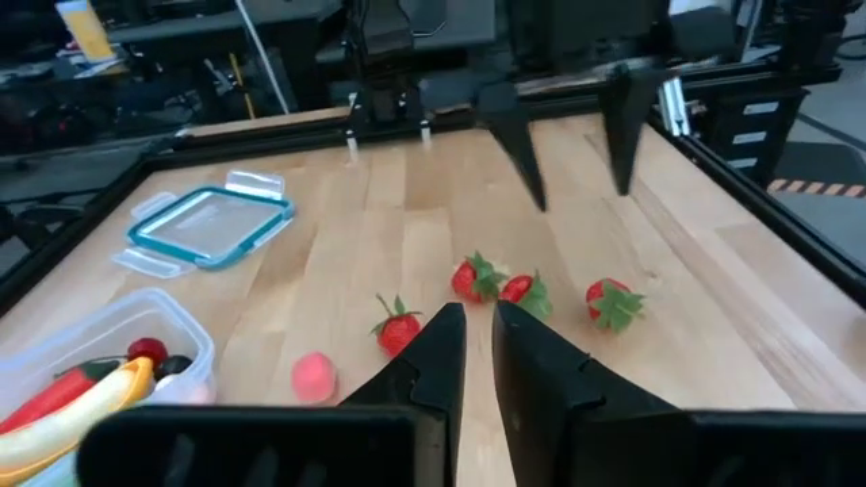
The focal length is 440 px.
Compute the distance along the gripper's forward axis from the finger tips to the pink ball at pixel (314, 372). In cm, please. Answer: About 14.3 centimeters.
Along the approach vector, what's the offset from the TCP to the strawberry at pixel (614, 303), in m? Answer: About 0.174 meters.
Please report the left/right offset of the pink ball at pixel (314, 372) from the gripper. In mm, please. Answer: Left 90 millimeters.
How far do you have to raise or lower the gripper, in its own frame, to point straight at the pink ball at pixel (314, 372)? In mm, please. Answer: Down 118 millimeters.
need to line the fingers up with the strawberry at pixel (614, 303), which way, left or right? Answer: Right.
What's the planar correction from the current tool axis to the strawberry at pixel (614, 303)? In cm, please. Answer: Right 11.2 centimeters and down 8.3 centimeters.
